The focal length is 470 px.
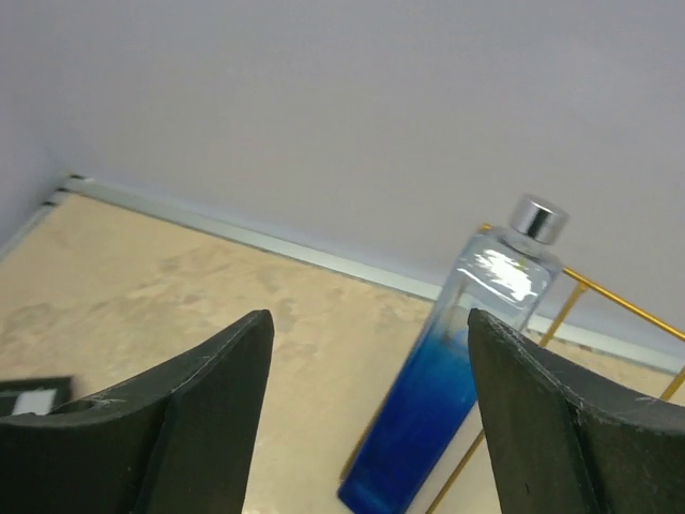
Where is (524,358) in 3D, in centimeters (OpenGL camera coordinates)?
(3.9, -2.1, -9.6)

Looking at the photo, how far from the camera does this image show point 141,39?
0.468m

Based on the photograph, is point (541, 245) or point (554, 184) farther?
point (554, 184)

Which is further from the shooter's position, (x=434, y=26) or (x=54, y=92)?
(x=54, y=92)

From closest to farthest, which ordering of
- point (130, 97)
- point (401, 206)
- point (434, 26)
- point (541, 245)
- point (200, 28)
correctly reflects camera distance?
1. point (541, 245)
2. point (434, 26)
3. point (200, 28)
4. point (401, 206)
5. point (130, 97)

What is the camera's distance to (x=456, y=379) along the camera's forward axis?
1.071 ft

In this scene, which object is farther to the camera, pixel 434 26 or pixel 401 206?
pixel 401 206

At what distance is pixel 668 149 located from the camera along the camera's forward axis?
0.328 metres

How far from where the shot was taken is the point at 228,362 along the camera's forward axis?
0.337 feet

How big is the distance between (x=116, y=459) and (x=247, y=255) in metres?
0.566

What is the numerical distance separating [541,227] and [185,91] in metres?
0.391

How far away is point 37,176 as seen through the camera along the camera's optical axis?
2.396 feet

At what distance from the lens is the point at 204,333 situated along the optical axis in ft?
1.830

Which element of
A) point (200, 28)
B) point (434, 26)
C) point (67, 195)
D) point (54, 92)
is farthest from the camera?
point (67, 195)

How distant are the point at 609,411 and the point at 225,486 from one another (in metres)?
0.078

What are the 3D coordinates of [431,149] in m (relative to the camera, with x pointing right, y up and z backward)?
(0.082, 0.098, -0.420)

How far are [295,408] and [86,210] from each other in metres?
0.437

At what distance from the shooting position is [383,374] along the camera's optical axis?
20.07 inches

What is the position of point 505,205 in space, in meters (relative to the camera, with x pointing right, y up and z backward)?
(0.156, 0.050, -0.434)

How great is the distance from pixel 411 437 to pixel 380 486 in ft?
0.213

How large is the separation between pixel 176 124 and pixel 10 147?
1.005 ft

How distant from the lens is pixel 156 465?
7.1 centimetres

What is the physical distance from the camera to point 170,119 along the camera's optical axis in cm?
54.6
